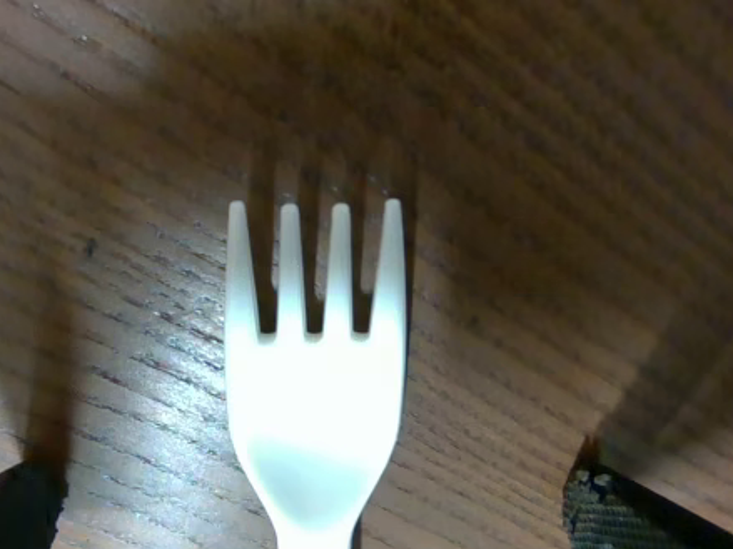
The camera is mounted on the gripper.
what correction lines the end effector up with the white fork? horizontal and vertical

The offset is 0.2 centimeters to the right and 2.7 centimeters up.

